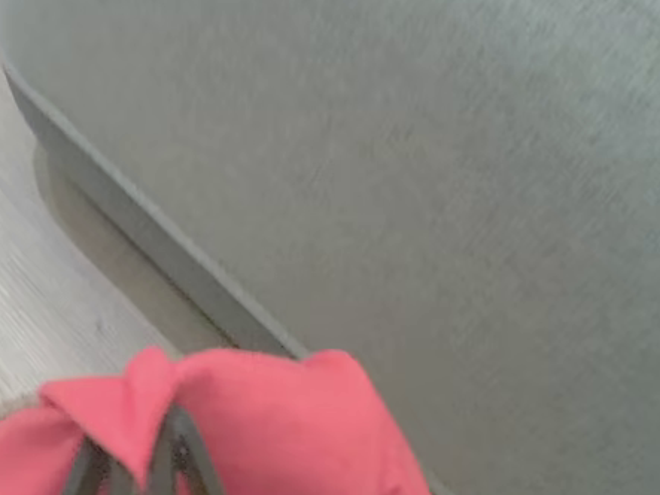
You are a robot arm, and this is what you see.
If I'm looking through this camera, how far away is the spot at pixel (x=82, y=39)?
Approximately 0.396 meters.
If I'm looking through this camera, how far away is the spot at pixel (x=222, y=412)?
Approximately 0.103 meters.
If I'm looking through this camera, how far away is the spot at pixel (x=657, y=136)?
Approximately 0.287 meters.
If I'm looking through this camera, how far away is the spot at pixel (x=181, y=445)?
Approximately 0.090 meters.
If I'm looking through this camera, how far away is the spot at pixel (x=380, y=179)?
Approximately 0.332 meters.
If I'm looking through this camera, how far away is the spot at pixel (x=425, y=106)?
Approximately 0.312 meters.
